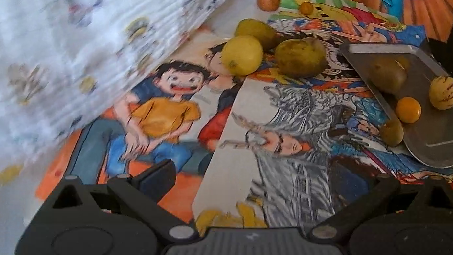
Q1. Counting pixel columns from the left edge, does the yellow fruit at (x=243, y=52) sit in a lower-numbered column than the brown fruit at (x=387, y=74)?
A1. yes

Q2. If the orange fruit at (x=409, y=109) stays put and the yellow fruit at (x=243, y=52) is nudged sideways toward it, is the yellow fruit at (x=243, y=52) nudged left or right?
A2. right

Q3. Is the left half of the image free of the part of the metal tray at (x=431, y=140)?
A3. yes

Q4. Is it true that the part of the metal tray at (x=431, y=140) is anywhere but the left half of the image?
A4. yes

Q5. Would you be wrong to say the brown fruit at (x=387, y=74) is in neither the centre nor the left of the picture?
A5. no

